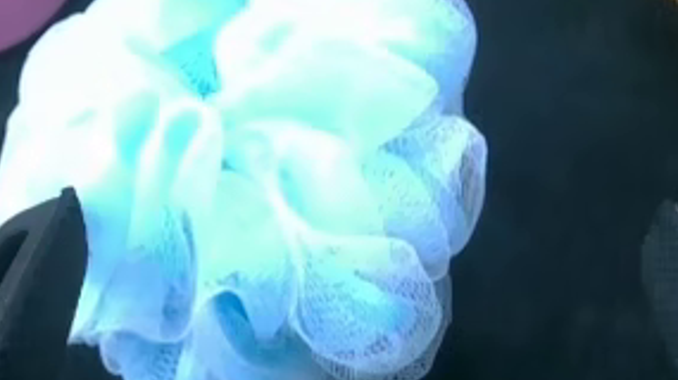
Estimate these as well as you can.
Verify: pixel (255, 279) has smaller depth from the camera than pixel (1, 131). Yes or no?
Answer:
Yes
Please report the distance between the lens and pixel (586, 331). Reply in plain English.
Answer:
Maybe 23.9 centimetres.
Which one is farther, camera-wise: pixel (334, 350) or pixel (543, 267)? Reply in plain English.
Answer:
Pixel (543, 267) sits farther back.
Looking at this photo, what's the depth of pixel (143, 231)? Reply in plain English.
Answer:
Maybe 16.7 centimetres.
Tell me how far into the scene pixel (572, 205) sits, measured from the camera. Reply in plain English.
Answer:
Somewhere near 26.1 centimetres.
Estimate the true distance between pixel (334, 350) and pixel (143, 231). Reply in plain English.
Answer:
Roughly 5.0 centimetres.
